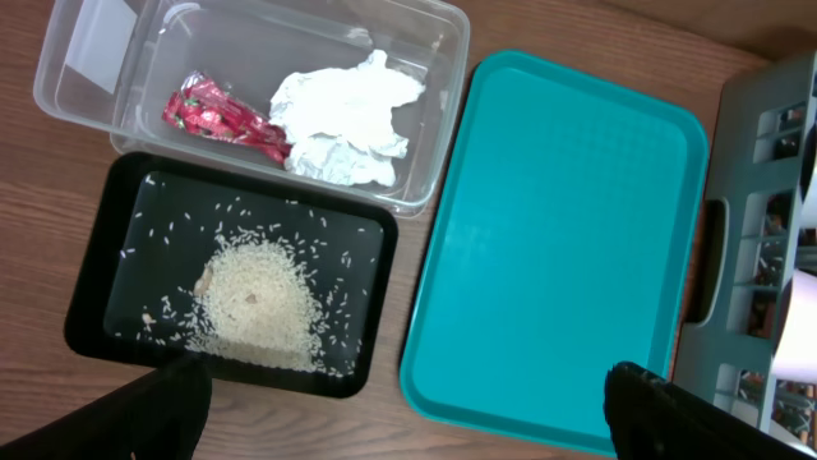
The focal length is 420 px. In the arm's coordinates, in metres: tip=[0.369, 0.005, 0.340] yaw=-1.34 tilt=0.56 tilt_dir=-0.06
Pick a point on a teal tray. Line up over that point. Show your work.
Teal tray: pixel (554, 270)
Going straight down, the gripper lands at: (349, 289)
Error right in the picture ≈ 0.232 m
Error up in the picture ≈ 0.021 m
Picture right, in the arm's axes = (cos(yaw), sin(yaw)) = (cos(-1.34), sin(-1.34)) = (0.229, -0.973)
Picture up, in the arm's axes = (-sin(yaw), cos(yaw)) = (0.973, 0.229)
Move = error right × picture right + error up × picture up = 0.232 × (0.229, -0.973) + 0.021 × (0.973, 0.229) = (0.074, -0.221) m
Target = tip + move = (0.369, 0.005) + (0.074, -0.221) = (0.443, -0.216) m
Length of the move = √(0.074² + (-0.221)²) = 0.233 m
Lined up before moving (within 0.02 m)? 0.233 ≥ 0.02, so no
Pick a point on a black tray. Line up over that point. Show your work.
Black tray: pixel (125, 280)
Going straight down, the gripper lands at: (349, 289)
Error right in the picture ≈ -0.216 m
Error up in the picture ≈ 0.008 m
Picture right, in the arm's axes = (cos(yaw), sin(yaw)) = (cos(-1.34), sin(-1.34)) = (0.229, -0.973)
Picture up, in the arm's axes = (-sin(yaw), cos(yaw)) = (0.973, 0.229)
Move = error right × picture right + error up × picture up = -0.216 × (0.229, -0.973) + 0.008 × (0.973, 0.229) = (-0.042, 0.212) m
Target = tip + move = (0.369, 0.005) + (-0.042, 0.212) = (0.327, 0.217) m
Length of the move = √((-0.042)² + 0.212²) = 0.216 m
Lined up before moving (within 0.02 m)? 0.216 ≥ 0.02, so no
